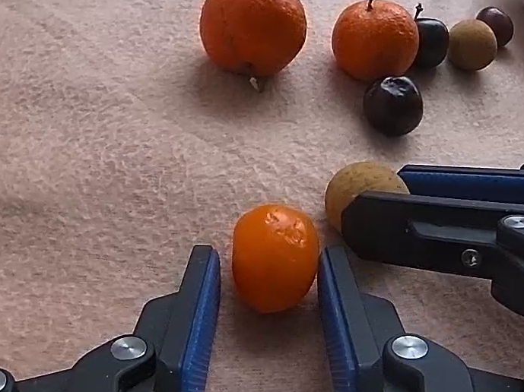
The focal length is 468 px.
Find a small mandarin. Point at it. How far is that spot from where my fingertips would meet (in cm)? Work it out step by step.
Where the fingertips would meet: at (268, 261), depth ≈ 13.1 cm
Small mandarin: at (275, 258), depth ≈ 11.2 cm
Ahead = object depth − fingertip depth = 11.2 − 13.1 = -1.9 cm
Right of the fingertips ≈ 0.2 cm
Down from the fingertips ≈ -0.6 cm
Distance = √(ahead² + right² + down²) = √((-1.9)² + 0.2² + (-0.6)²) = 2.0 cm
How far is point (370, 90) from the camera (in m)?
0.173
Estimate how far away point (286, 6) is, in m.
0.168
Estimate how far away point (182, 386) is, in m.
0.072
